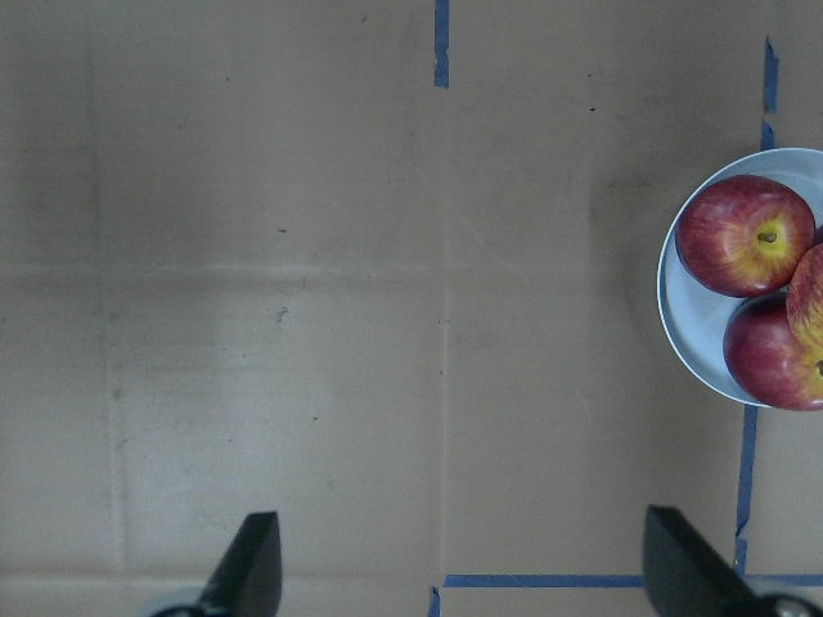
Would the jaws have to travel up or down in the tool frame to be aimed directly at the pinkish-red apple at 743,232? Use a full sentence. For pointing at the pinkish-red apple at 743,232, the required vertical shift in gripper coordinates is up.
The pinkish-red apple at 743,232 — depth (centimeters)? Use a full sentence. From where the picture was taken, the pinkish-red apple at 743,232 is about 36cm away.
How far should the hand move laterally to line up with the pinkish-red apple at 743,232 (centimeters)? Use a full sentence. The side offset from the fingertips to the pinkish-red apple at 743,232 works out to 19cm to the right.
